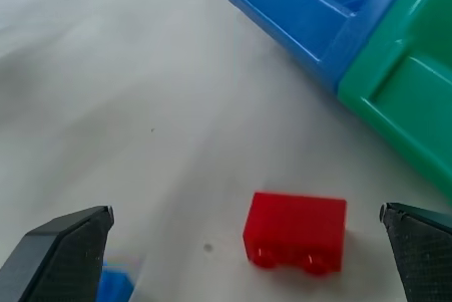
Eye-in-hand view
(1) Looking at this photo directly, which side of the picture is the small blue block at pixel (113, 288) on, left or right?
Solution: left
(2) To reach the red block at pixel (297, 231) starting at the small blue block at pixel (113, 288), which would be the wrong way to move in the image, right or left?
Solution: left
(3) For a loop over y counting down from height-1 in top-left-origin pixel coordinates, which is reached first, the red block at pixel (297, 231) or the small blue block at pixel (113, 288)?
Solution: the small blue block
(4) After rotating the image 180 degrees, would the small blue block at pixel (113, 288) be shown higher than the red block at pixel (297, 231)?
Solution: yes
